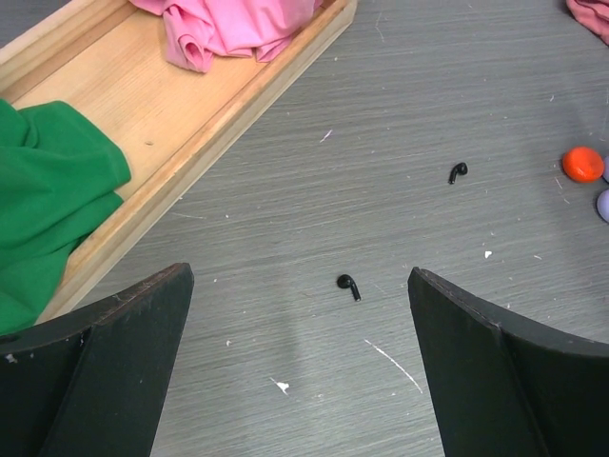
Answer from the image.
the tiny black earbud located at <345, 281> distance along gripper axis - 13.1 cm.
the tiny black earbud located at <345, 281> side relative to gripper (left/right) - Right.
